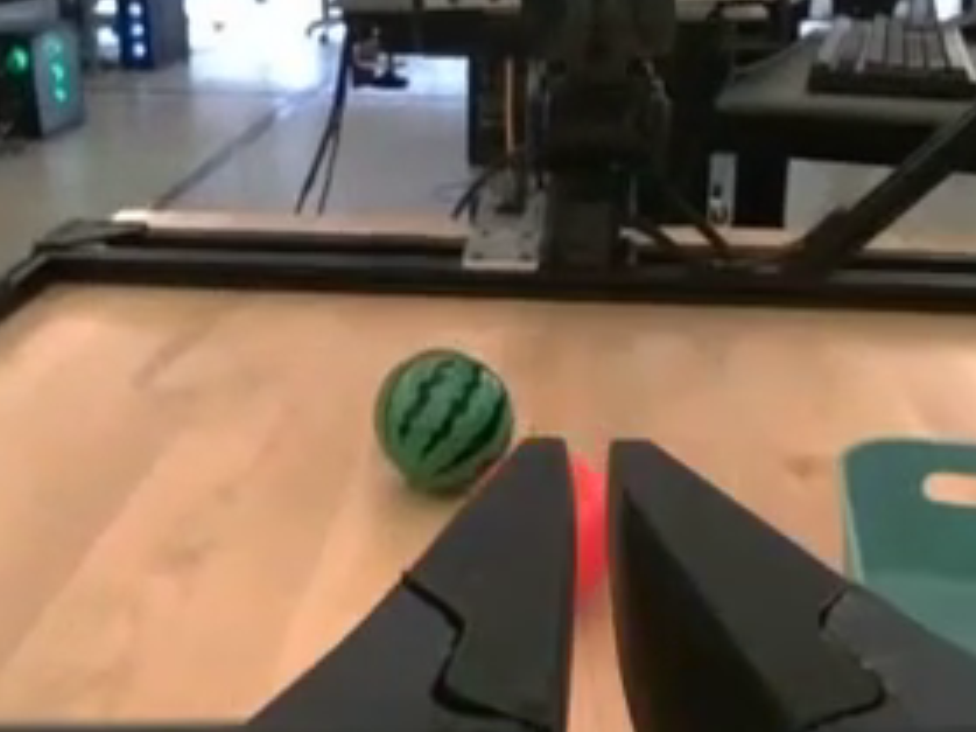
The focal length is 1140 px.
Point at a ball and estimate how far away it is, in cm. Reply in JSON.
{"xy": [439, 408], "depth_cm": 49.8}
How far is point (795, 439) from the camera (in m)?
0.570
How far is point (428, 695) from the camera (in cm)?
6.1
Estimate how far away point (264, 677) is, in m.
0.395
